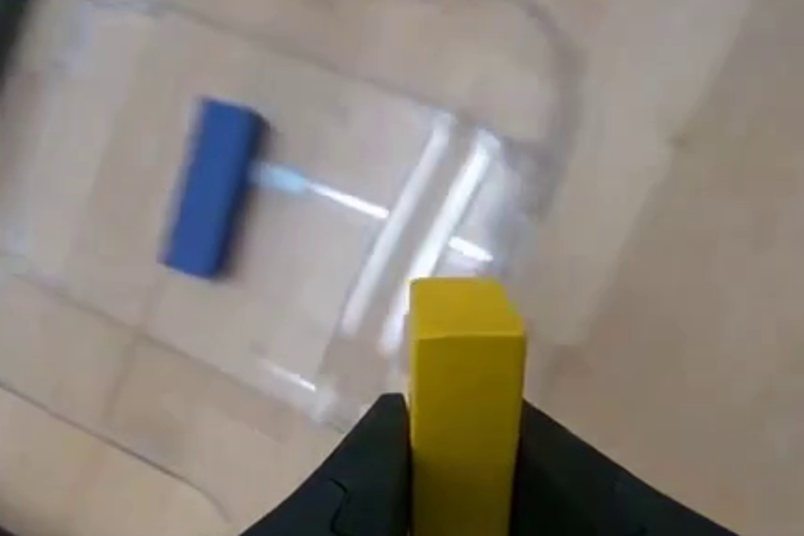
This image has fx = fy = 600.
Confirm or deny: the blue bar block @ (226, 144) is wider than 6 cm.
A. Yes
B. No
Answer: B.
